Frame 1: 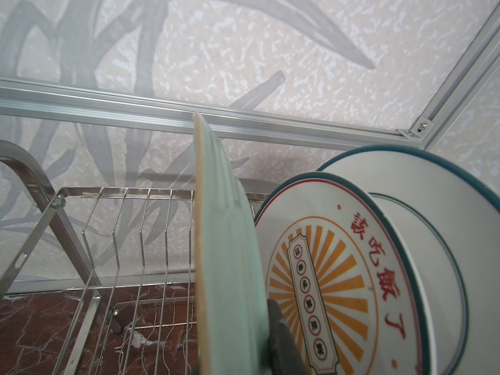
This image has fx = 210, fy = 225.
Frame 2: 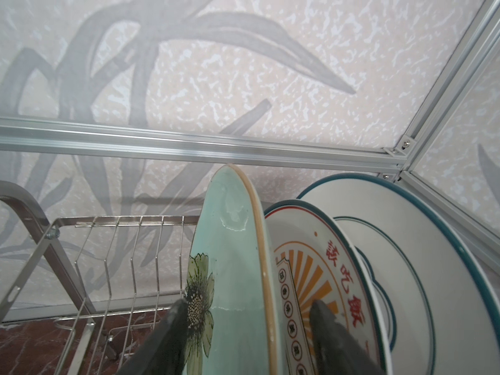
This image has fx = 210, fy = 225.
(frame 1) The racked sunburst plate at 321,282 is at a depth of 15.1 centimetres.
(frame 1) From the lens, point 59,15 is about 21.4 centimetres away.
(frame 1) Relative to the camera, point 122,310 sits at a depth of 43.2 centimetres.
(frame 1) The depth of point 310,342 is 14.7 centimetres.
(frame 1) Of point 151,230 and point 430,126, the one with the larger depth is point 151,230.
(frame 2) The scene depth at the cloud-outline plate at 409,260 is 13.6 centimetres.
